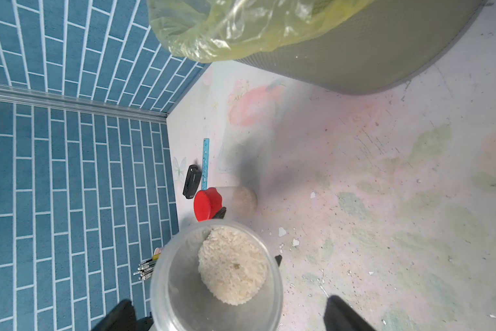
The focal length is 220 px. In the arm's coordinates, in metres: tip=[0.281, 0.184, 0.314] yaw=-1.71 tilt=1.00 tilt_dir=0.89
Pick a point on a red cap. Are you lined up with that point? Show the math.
Red cap: pixel (207, 202)
Where the gripper would land, going straight down: (419, 224)
Gap right in the image ≈ -0.284 m
Gap up in the image ≈ 0.011 m
Image right, in the arm's axes = (cos(yaw), sin(yaw)) = (cos(-1.71), sin(-1.71)) = (-0.139, -0.990)
Image up, in the arm's axes = (-sin(yaw), cos(yaw)) = (0.990, -0.139)
Move = gap right × image right + gap up × image up = -0.284 × (-0.139, -0.990) + 0.011 × (0.990, -0.139) = (0.050, 0.280) m
Goal = tip + move = (0.281, 0.184) + (0.050, 0.280) = (0.331, 0.464) m
Length of the move = √(0.050² + 0.280²) = 0.284 m
Lined up (within 0.02 m)? 0.284 ≥ 0.02, so no
